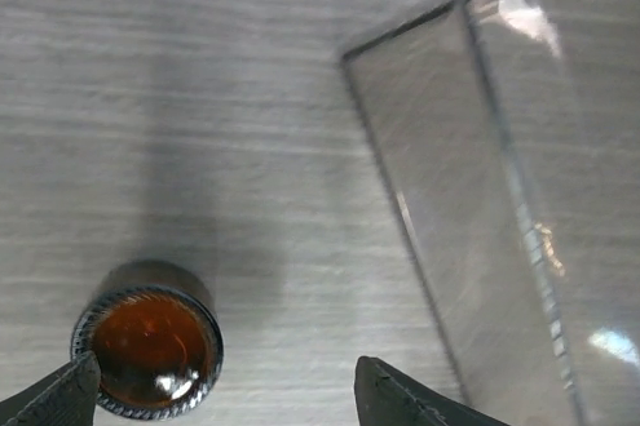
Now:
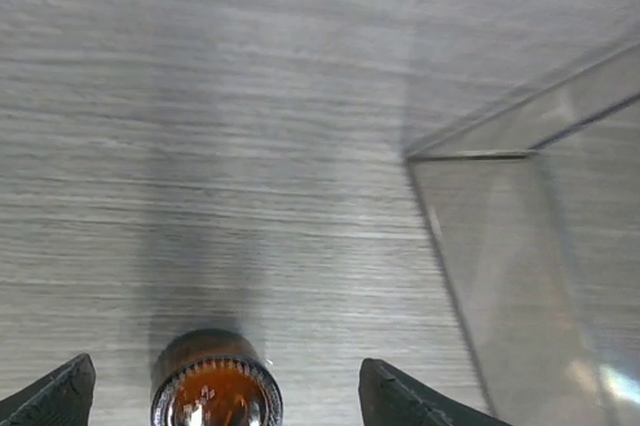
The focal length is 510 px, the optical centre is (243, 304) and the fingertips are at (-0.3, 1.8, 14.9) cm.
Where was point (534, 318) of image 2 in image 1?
[496, 254]
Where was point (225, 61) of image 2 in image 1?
out of view
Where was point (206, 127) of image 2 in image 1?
[101, 17]
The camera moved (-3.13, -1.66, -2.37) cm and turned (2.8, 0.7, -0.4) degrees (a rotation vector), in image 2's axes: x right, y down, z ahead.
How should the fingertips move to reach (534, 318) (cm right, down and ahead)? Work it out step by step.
Same point in image 1: (496, 254)
Lens distortion: small
Corrected for the turn = (496, 254) rotated by (-2.8, -0.7, 0.4) degrees = (488, 281)
Disparity in x = 488 - 534 = -46 px
Pixels from centre = 488 - 243 = 245 px
Depth = (focal length * move right - pixels from centre * move ahead) / disparity = (510 * (-3.13) - 245 * (-2.37)) / (-46) = (-1596.3 - (-580.65)) / (-46) = -1015.65 / (-46) = 22.1 cm
Right of the camera = (x - centre x) * depth / focal length = (534 - 243) * 22.1 / 510 = 12.6 cm
Down from the camera = (y - centre y) * depth / focal length = (318 - 304) * 22.1 / 510 = 0.6 cm
Offset = (right, down, depth) - fingertips = (12.6, 0.6, 22.1) - (-0.3, 1.8, 14.9) = (12.9, -1.2, 7.2) cm
Between the fingers? no
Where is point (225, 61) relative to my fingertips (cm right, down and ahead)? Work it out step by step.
Same point in image 1: out of view, so can't triangulate
Depth ~ 17.6 cm
Right of the camera = (x - centre x) * depth / focal length = (225 - 243) * 17.6 / 510 = -0.6 cm
Down from the camera = (y - centre y) * depth / focal length = (61 - 304) * 17.6 / 510 = -8.4 cm
Offset = (right, down, depth) - fingertips = (-0.6, -8.4, 17.6) - (-0.3, 1.8, 14.9) = (-0.3, -10.2, 2.7) cm
Between the fingers? no
